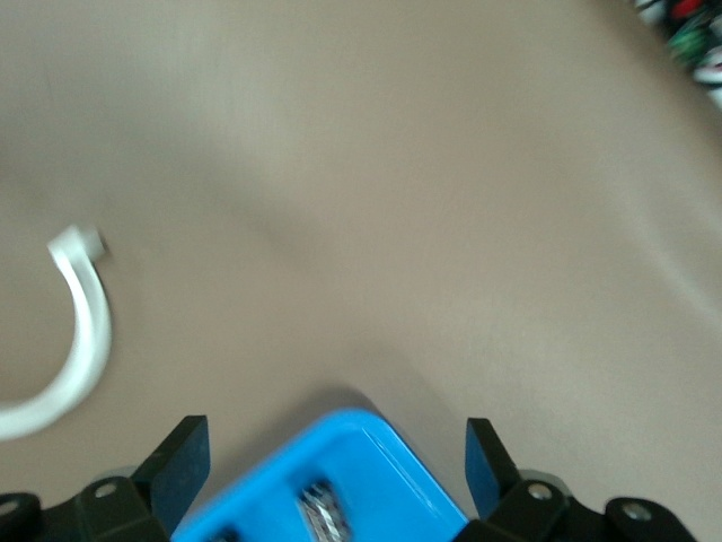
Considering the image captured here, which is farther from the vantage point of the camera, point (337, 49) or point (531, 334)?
point (531, 334)

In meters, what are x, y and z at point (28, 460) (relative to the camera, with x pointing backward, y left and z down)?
(-0.347, 0.269, 0.147)

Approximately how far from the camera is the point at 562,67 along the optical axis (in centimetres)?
33.3

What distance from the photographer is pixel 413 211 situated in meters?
0.340

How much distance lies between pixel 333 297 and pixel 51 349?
225 millimetres

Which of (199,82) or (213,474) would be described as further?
(213,474)

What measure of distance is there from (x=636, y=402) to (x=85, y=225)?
46.6 centimetres

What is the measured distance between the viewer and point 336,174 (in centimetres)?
33.5

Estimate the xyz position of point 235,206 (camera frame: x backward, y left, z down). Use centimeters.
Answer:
(-33.5, 9.9, -5.3)

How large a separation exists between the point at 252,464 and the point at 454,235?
246mm

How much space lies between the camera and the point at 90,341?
12.46 inches

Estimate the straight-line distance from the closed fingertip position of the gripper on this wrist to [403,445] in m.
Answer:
0.179

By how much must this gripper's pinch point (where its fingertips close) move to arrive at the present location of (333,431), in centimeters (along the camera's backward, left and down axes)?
(-15.7, 1.3, 5.2)

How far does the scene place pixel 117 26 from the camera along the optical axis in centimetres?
31.9

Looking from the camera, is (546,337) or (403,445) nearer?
(403,445)

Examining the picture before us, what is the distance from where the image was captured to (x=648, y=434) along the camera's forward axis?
1.200 feet

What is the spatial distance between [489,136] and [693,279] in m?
0.206

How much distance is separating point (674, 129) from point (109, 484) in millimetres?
420

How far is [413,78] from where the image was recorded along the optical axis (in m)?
0.330

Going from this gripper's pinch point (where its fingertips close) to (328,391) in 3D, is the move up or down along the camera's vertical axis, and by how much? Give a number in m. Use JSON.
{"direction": "down", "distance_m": 0.030}

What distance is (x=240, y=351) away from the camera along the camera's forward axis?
0.346 meters

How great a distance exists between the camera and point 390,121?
0.333 metres

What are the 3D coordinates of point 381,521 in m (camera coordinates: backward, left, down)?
(-0.361, -0.014, 0.204)

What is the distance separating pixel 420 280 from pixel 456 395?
0.099 meters

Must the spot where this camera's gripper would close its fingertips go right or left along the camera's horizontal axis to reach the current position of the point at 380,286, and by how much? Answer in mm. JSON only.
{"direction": "right", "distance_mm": 23}
